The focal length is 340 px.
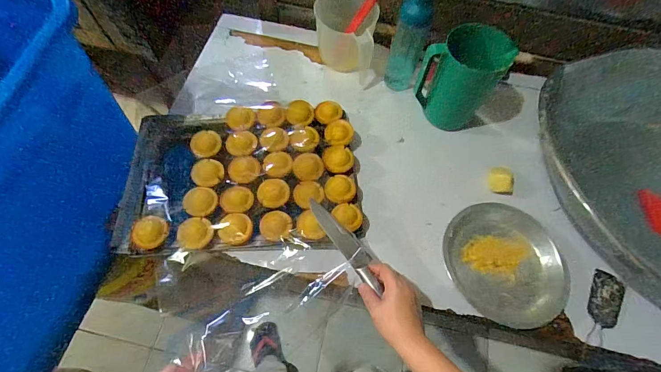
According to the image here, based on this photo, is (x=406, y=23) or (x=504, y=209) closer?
(x=504, y=209)

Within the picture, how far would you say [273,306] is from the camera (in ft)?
3.986

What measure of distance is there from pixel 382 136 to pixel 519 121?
1.126 feet

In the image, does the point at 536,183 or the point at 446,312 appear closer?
the point at 446,312

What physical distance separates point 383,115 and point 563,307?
53.9 cm

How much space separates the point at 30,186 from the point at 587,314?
100.8 cm

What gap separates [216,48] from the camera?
0.896 metres

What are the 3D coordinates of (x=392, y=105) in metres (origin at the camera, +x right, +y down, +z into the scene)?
(0.153, -0.199, 0.830)

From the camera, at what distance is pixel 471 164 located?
0.800 meters

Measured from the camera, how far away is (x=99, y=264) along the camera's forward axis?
75.6 cm

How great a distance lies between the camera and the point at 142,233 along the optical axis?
612 mm

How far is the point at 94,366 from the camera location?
1.167 metres

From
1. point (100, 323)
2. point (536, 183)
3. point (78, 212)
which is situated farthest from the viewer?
point (100, 323)

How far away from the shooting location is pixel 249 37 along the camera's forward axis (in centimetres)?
92.2

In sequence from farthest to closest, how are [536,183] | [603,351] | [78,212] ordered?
[536,183] > [78,212] > [603,351]

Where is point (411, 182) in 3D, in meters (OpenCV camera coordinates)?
(0.182, -0.009, 0.758)

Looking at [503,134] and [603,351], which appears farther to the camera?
[503,134]

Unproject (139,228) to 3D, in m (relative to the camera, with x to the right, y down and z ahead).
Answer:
(-0.349, 0.078, 0.615)

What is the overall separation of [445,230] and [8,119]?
0.748 m

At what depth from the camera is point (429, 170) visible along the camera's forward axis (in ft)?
2.568

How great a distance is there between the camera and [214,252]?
0.631 metres

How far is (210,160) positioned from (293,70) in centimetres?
33.8

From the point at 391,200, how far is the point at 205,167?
398mm
